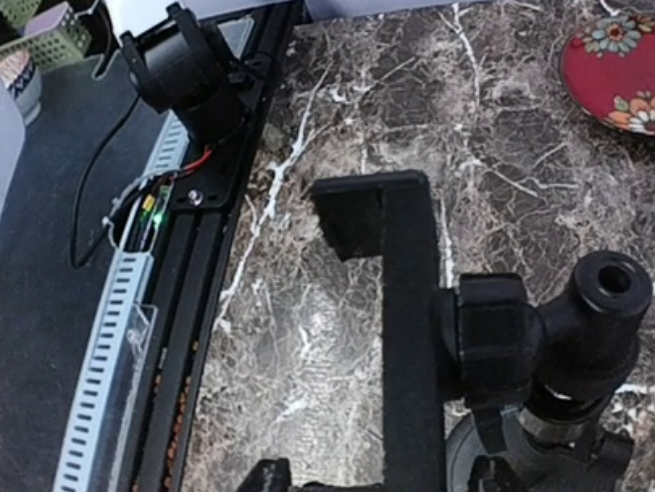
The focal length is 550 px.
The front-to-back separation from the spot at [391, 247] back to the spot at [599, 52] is 14 inches.
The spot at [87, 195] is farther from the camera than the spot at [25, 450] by 6 inches.
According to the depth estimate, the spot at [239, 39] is 25 inches from the camera.
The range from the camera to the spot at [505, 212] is 16 inches.
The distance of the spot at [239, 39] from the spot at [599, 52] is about 16 inches.
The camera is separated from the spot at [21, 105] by 26 inches.
